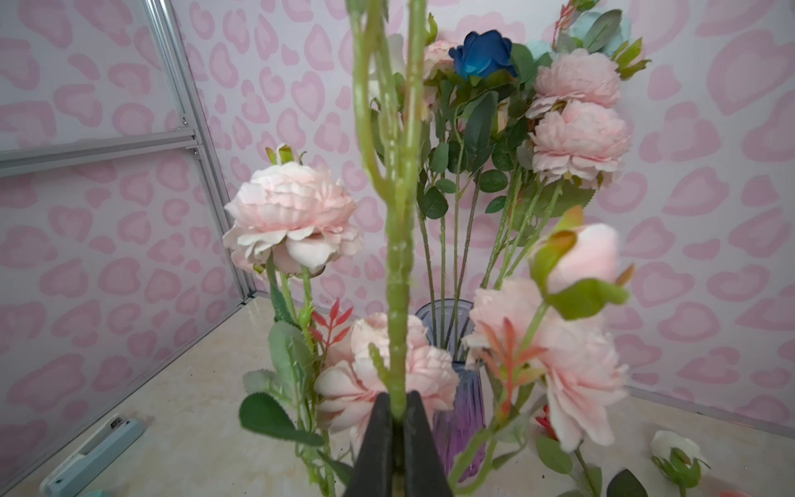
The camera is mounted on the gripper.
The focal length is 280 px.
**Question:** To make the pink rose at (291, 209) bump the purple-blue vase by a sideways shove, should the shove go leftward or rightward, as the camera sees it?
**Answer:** Rightward.

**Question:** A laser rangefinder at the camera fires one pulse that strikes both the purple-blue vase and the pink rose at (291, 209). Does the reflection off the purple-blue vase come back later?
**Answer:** Yes.

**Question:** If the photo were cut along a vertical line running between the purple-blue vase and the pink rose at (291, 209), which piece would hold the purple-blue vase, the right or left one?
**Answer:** Right.

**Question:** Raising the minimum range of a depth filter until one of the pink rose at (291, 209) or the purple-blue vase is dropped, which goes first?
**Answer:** The pink rose.

